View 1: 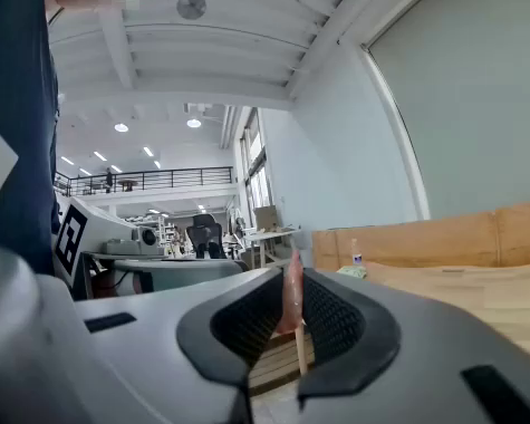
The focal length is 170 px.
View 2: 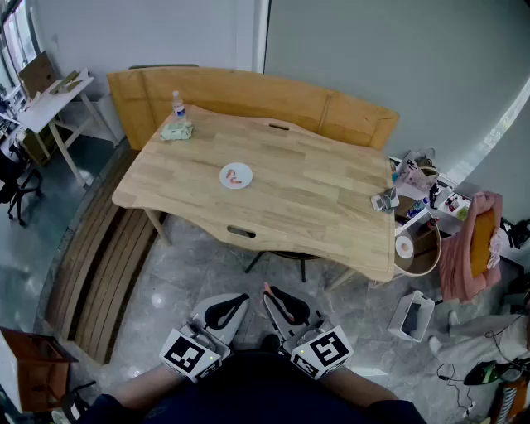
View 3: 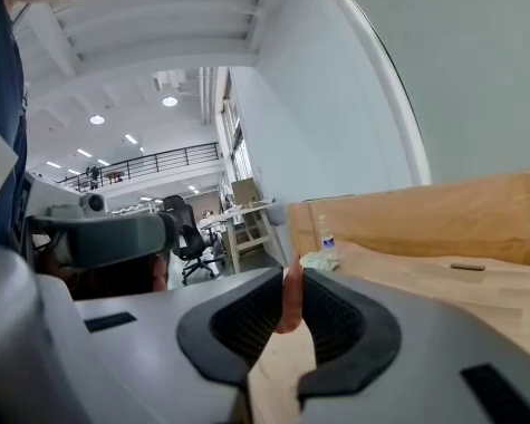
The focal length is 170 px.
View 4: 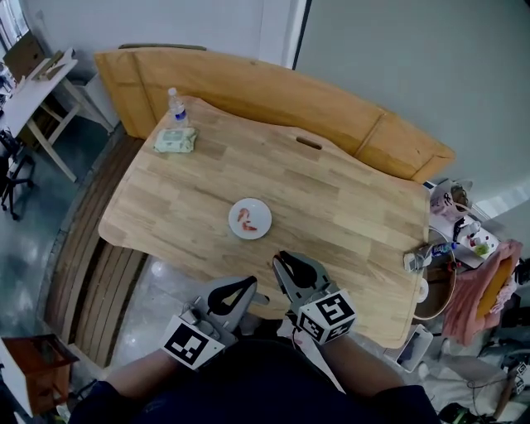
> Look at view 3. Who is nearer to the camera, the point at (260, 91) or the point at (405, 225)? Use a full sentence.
Between the point at (260, 91) and the point at (405, 225), the one more in the foreground is the point at (405, 225).
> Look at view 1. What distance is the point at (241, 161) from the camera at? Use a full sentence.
Seen from the camera, the point at (241, 161) lies at a depth of 6.77m.
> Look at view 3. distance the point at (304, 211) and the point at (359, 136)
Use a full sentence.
Going straight from the point at (304, 211) to the point at (359, 136) covers 0.81m.
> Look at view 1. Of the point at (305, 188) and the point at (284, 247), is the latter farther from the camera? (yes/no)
yes
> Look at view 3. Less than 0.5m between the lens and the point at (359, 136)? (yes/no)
no
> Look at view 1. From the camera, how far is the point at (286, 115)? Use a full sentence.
The estimated depth of the point at (286, 115) from the camera is 2.33m.
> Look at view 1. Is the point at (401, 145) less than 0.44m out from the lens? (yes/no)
no
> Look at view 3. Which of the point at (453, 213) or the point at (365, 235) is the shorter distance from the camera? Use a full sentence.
Looking at the point at (453, 213) and the point at (365, 235), what sits nearer the lens is the point at (453, 213).
